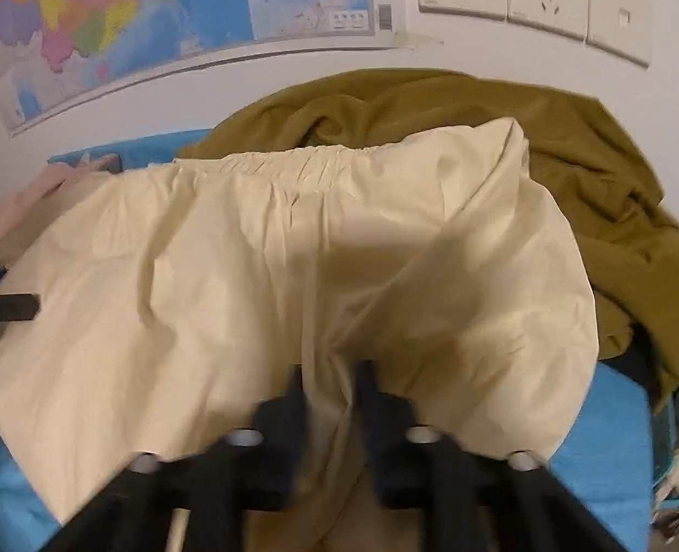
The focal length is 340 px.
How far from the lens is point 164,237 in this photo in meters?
0.166

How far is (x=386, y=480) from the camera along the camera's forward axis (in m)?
0.063

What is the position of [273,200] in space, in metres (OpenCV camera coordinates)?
(-0.033, -0.038, 0.165)

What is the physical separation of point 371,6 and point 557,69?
0.602 ft

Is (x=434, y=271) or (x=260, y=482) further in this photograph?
(x=434, y=271)

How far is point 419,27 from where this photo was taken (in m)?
0.245

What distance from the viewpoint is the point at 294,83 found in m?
0.312

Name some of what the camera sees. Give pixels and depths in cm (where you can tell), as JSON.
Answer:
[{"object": "map", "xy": [138, 7]}, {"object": "olive garment", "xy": [576, 155], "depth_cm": 17.9}]

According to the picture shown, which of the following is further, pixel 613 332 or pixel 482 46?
pixel 482 46

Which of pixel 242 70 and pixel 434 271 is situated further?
pixel 242 70

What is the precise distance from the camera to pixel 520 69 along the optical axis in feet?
0.792

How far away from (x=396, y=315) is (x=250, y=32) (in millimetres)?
334

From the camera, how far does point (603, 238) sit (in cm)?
15.0

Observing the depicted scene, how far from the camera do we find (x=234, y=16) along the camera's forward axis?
269 millimetres

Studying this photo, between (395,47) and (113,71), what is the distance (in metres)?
0.387

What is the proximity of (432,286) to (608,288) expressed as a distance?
0.343 feet

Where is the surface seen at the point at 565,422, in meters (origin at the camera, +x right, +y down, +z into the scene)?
(0.085, 0.053, 0.097)

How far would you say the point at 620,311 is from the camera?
135 mm
